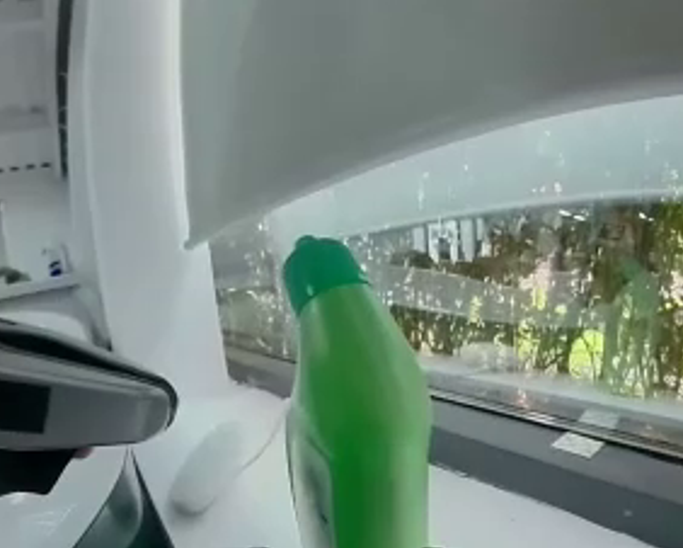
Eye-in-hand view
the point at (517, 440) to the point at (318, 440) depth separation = 8.4 in
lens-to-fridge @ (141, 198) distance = no fridge in this image
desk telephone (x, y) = no desk telephone in this image
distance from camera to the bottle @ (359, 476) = 4.0 in
